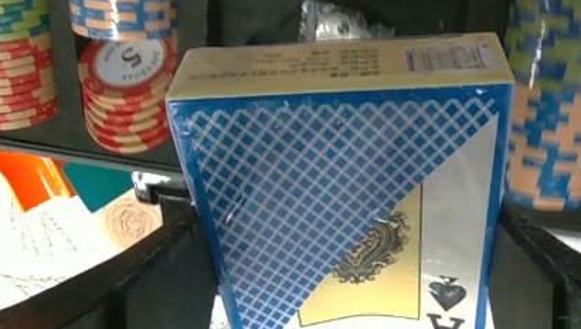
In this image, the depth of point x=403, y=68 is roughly 11.5 centimeters.
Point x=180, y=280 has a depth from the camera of 11.6 centimeters.
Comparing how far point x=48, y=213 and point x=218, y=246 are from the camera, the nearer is point x=218, y=246.
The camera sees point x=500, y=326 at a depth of 12.4 centimeters.
